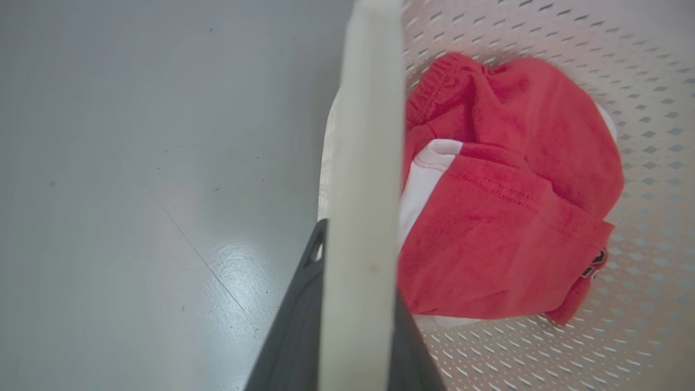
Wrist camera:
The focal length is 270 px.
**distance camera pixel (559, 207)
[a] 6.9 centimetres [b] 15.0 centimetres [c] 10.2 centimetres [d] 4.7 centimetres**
[b]

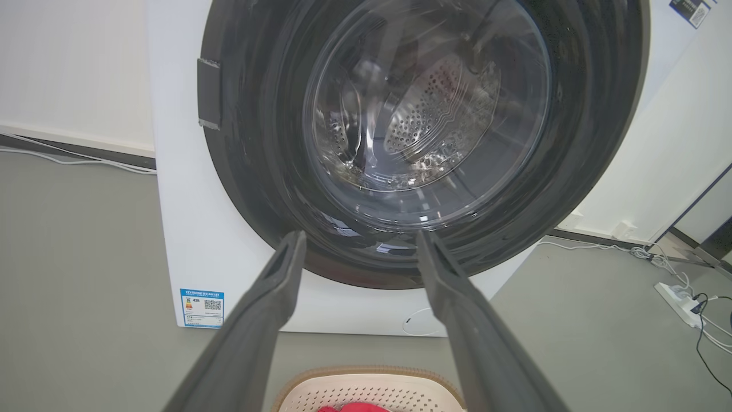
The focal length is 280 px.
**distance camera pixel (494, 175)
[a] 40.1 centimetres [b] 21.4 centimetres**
[a]

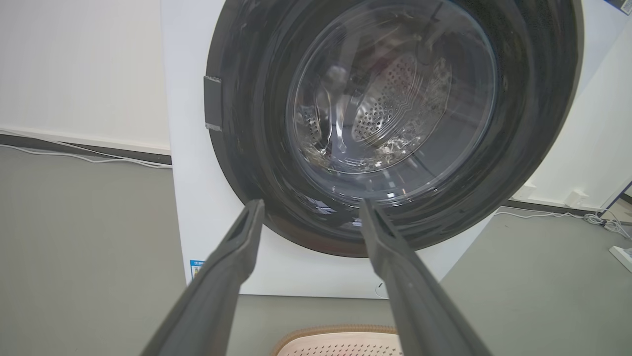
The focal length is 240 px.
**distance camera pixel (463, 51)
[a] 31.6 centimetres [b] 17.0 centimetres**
[a]

